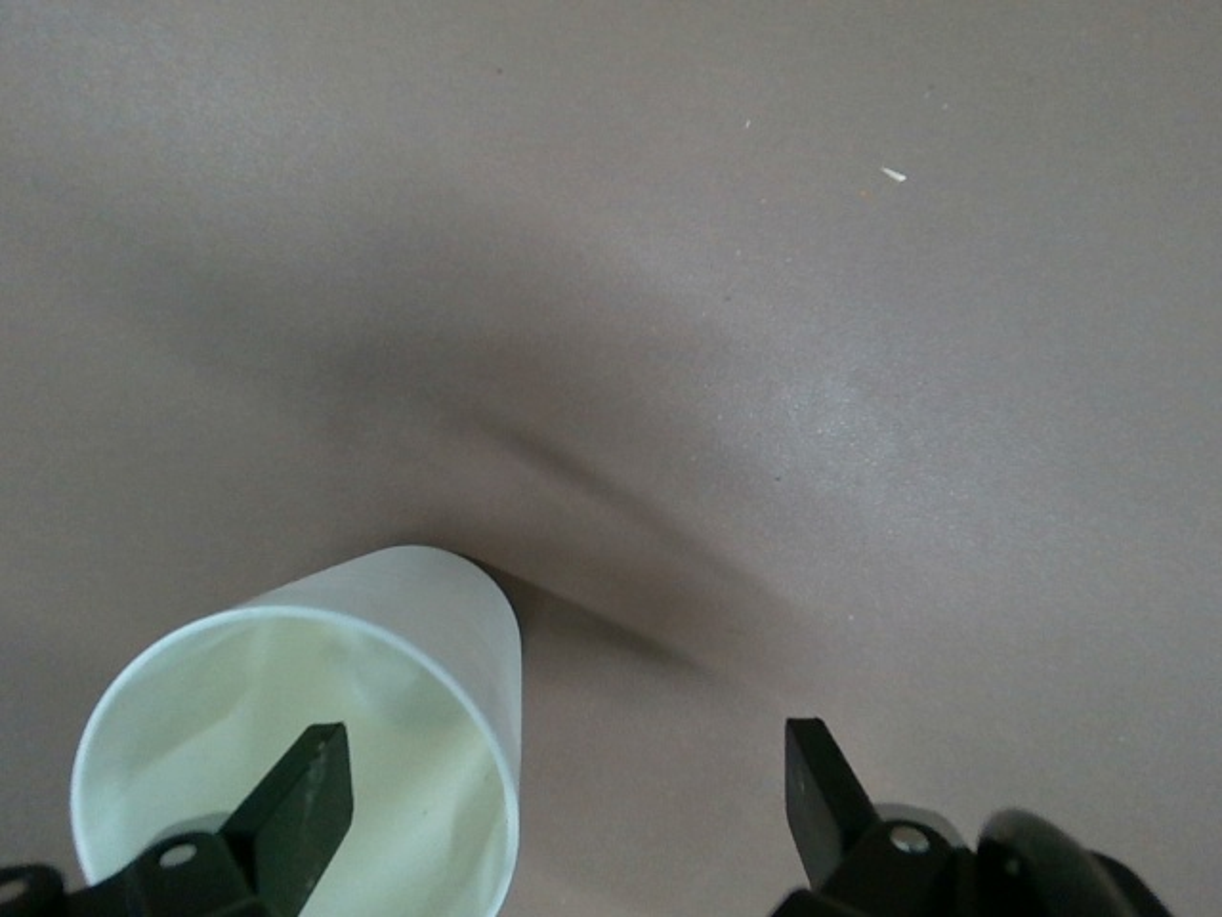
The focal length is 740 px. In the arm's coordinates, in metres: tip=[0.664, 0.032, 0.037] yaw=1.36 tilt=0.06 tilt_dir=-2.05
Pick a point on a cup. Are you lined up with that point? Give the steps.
Cup: pixel (159, 749)
Where the gripper would land: (582, 666)
Offset right in the picture ≈ -0.075 m
Offset up in the picture ≈ 0.007 m, after correcting for the viewing angle (in raw pixels, the point is below the landing spot)
Picture right, in the arm's axes = (cos(yaw), sin(yaw)) = (cos(1.36), sin(1.36)) = (0.209, 0.978)
Picture up, in the arm's axes = (-sin(yaw), cos(yaw)) = (-0.978, 0.209)
Move = offset right × picture right + offset up × picture up = -0.075 × (0.209, 0.978) + 0.007 × (-0.978, 0.209) = (-0.023, -0.072) m
New position = tip + move = (0.664, 0.032) + (-0.023, -0.072) = (0.641, -0.040) m
Length of the move = √((-0.023)² + (-0.072)²) = 0.076 m
Lined up (within 0.02 m)? 0.076 ≥ 0.02, so no
